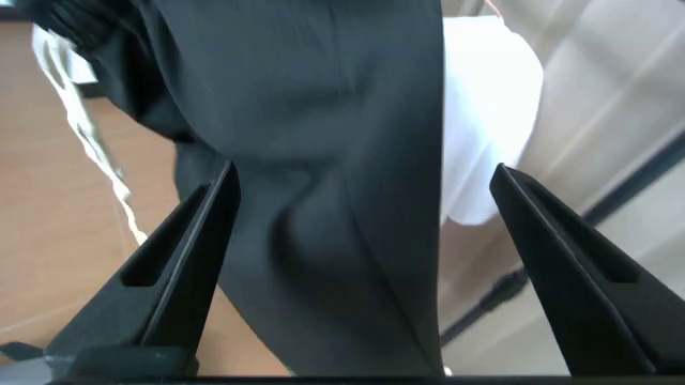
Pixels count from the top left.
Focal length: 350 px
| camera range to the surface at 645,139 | 20.4 inches. |
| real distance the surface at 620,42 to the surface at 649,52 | 1.6 inches. |
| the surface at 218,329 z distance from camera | 43.4 inches. |
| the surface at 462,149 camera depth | 24.7 inches. |
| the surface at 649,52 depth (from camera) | 20.3 inches. |
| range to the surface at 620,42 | 20.8 inches. |
